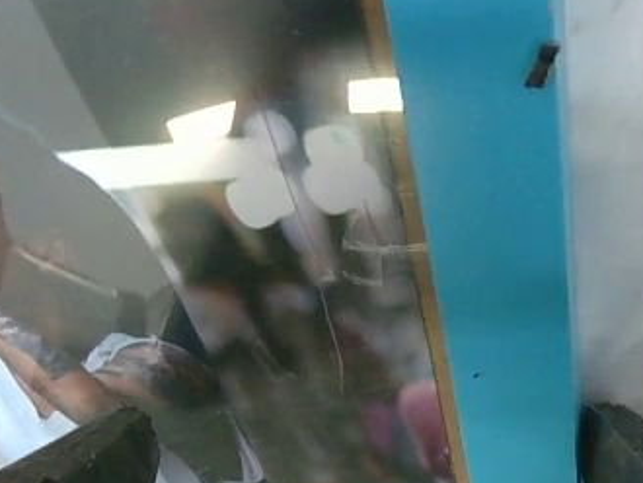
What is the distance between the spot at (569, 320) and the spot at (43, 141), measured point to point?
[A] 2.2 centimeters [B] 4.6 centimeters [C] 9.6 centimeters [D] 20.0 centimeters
C
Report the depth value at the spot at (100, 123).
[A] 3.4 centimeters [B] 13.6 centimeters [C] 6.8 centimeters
B
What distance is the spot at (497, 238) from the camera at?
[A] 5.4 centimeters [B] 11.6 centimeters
B
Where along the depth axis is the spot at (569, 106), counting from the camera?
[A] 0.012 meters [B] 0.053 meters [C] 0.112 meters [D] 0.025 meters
C
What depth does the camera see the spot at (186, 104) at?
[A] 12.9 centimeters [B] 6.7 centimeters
A
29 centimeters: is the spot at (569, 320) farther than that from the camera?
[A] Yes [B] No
B
